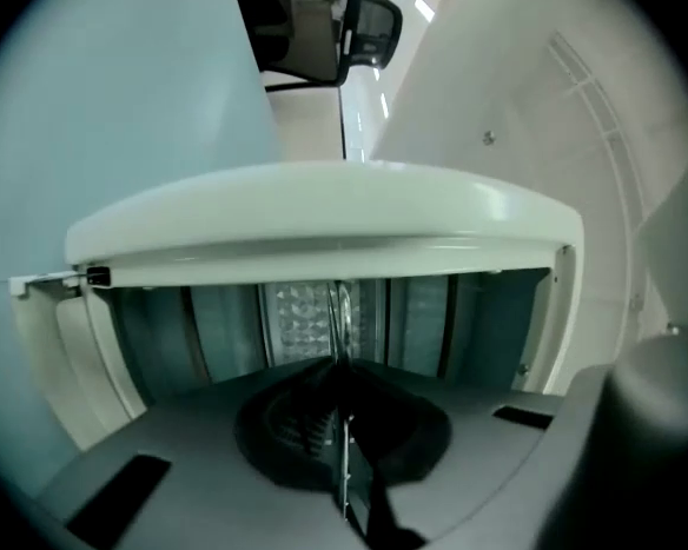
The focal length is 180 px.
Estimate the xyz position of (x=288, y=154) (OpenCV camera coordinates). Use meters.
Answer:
(-0.218, -0.482, 0.608)

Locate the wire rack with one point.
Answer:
[341, 313]

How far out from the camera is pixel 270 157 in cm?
42.7

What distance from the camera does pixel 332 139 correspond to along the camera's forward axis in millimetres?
626

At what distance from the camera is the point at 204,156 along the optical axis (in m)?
0.15

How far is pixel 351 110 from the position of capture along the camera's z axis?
0.67 m

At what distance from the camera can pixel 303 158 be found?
61.7cm

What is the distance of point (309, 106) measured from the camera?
59.8 centimetres

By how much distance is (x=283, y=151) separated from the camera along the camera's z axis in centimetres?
59.1

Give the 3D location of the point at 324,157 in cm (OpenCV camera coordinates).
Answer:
(-7.3, -47.1, 62.9)

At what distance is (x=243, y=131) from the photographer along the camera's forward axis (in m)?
0.24
